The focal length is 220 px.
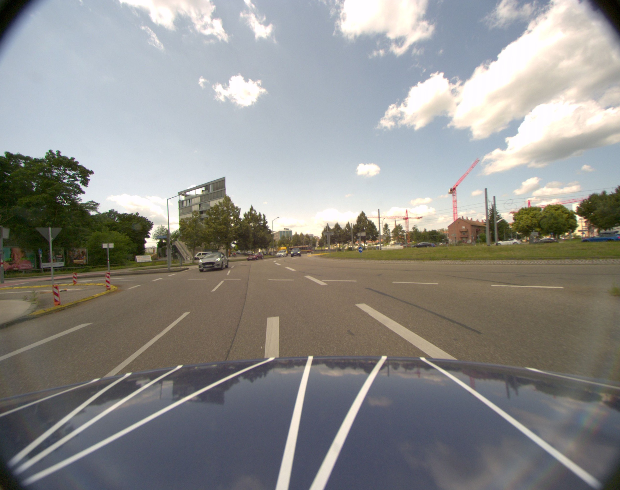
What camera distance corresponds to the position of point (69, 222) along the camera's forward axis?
85.6 ft

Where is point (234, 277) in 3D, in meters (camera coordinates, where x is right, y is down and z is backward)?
(-4.77, 1.86, -13.50)

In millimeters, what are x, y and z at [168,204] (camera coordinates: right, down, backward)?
(-20169, -6015, -30723)

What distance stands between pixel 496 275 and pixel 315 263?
44.4 feet

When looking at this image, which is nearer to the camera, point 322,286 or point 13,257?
point 322,286

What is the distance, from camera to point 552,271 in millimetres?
9094

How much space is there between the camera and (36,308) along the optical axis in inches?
309

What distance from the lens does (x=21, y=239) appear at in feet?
83.5

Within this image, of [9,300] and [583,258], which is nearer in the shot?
[9,300]

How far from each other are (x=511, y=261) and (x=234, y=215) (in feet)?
136

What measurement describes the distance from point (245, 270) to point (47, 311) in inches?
420

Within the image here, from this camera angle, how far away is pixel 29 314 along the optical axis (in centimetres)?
695

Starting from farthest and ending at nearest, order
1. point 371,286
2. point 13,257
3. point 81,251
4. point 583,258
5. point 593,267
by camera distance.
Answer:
point 81,251, point 13,257, point 583,258, point 593,267, point 371,286

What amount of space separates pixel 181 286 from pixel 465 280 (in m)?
12.8

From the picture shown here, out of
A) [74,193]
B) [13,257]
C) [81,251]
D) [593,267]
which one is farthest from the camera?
[81,251]

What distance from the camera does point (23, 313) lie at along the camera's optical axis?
23.6 ft

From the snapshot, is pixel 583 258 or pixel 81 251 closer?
pixel 583 258

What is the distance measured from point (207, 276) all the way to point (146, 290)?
4.29 metres

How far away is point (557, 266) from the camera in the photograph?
10134mm

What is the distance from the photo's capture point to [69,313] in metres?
7.01

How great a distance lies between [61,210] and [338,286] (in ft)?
130

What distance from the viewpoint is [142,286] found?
39.7 ft

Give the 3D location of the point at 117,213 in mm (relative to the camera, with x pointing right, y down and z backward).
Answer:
(-64560, -11233, -72509)
